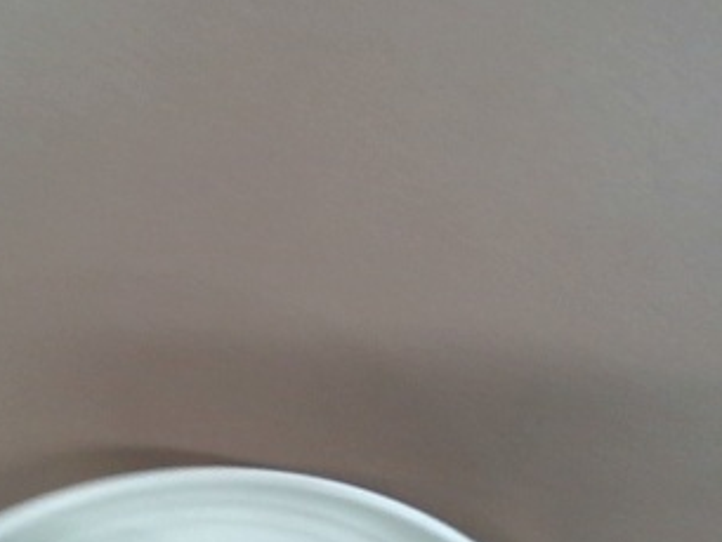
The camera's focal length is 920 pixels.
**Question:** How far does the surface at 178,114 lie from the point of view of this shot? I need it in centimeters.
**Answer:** 19.7 cm

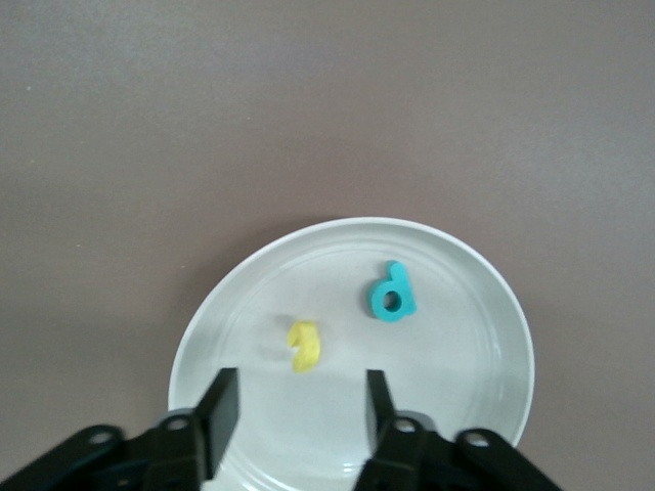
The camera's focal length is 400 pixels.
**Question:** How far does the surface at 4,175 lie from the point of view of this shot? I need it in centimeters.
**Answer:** 19.2 cm

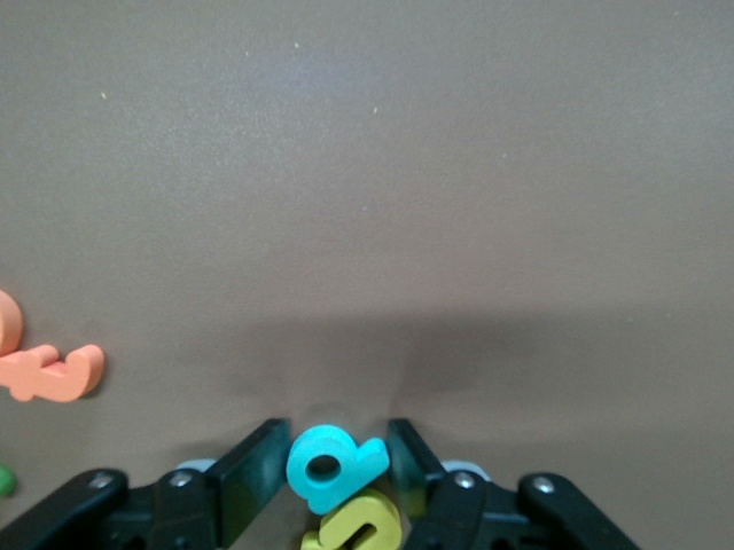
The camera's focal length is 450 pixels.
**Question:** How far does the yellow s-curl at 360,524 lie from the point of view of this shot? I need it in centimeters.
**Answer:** 14.5 cm

